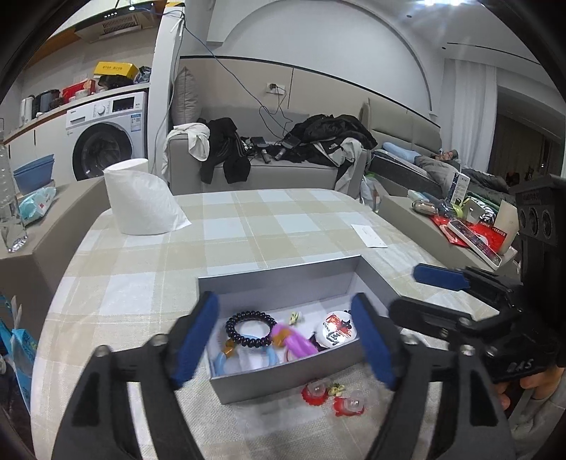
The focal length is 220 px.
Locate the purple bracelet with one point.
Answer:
[295, 341]

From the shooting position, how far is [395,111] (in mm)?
1986

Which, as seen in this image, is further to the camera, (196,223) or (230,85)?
(230,85)

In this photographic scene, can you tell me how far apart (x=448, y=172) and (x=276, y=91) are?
5.337 ft

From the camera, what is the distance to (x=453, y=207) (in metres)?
0.468

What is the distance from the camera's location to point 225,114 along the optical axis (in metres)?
1.483

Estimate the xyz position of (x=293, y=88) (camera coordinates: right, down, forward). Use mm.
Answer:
(94, -1394, 1636)

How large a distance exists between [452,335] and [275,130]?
5.944ft

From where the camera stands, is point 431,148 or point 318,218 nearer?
point 318,218

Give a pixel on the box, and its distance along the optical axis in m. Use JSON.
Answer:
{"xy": [283, 280], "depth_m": 0.219}

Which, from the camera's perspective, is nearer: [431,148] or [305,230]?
[305,230]

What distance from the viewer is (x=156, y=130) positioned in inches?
41.39

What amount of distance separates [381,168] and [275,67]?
4.664 ft

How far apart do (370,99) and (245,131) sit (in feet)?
4.648

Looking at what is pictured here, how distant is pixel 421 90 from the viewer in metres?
2.063

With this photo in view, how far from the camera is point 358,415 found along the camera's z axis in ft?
0.454

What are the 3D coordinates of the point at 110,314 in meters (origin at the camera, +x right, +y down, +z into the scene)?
(-0.204, 0.087, 0.187)

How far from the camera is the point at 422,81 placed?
1.996 metres

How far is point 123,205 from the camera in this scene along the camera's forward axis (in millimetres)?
300
